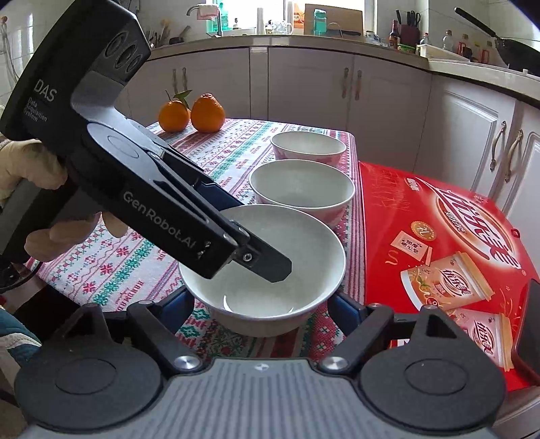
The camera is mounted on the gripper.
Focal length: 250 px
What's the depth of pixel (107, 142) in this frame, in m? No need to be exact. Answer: 0.08 m
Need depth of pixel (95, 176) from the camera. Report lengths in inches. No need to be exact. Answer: 3 in
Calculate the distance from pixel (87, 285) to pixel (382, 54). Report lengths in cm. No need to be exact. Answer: 118 cm
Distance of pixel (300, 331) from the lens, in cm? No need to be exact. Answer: 18 cm
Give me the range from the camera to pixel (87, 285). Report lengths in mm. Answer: 199 mm
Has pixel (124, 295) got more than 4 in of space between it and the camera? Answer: Yes
